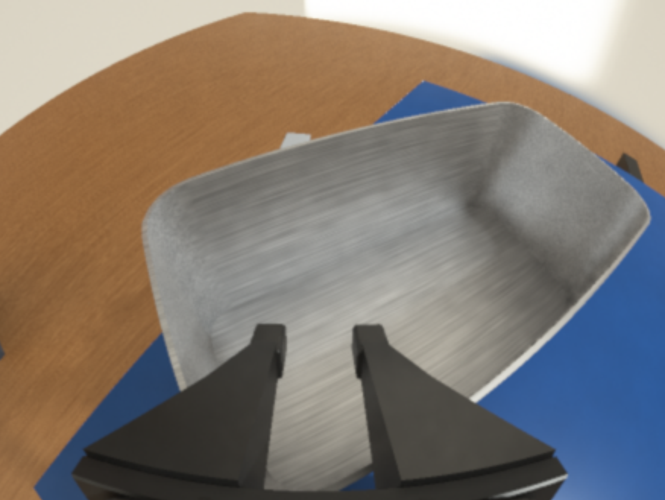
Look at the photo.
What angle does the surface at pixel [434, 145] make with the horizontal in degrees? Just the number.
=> 90
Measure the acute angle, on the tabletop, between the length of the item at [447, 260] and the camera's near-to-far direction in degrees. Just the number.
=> 58
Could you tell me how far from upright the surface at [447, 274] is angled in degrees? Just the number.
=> 90
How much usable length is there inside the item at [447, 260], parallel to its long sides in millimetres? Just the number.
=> 313
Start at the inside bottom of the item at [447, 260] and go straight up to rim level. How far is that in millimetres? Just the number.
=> 130
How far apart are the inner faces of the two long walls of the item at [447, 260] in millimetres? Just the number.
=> 155
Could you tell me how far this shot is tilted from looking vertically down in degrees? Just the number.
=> 39
